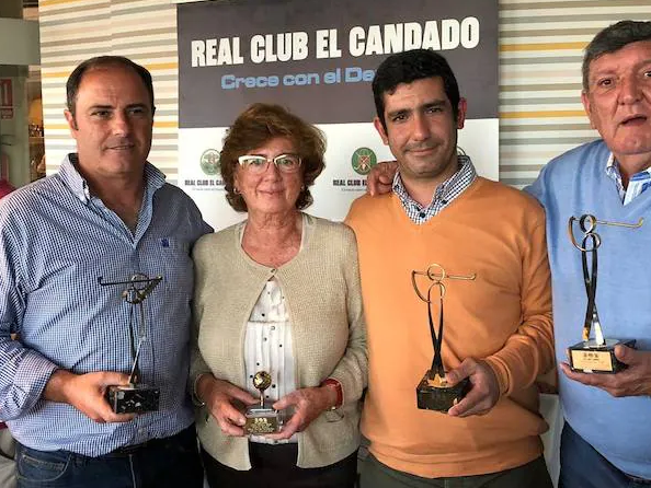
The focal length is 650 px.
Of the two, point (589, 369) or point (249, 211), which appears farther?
point (249, 211)

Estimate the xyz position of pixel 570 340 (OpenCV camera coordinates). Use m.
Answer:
(0.70, 0.28, 1.86)

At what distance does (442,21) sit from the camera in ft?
13.0

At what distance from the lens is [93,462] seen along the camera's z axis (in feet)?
6.45

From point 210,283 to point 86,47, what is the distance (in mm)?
4361

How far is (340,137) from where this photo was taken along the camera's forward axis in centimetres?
439

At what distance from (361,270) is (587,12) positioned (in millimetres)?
2734

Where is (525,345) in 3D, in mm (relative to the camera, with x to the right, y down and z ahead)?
(595, 300, 1937)

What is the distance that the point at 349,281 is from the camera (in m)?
2.10

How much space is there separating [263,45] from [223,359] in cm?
306

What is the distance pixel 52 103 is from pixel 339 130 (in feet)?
10.00

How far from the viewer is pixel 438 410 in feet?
5.74

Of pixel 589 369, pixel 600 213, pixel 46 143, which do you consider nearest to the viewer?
pixel 589 369

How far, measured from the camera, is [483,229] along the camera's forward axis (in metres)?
2.00

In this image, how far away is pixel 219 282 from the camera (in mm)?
2127

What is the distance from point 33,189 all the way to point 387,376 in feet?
4.02

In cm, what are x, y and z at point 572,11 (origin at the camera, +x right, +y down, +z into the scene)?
(152, -143, 386)

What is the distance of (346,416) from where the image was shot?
2.12m

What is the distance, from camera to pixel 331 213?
4501mm

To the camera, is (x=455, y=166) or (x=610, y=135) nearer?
(x=610, y=135)

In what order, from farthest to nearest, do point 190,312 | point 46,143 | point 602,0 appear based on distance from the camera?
point 46,143 > point 602,0 > point 190,312

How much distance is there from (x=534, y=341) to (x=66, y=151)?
4.83m

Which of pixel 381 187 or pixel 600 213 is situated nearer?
pixel 600 213
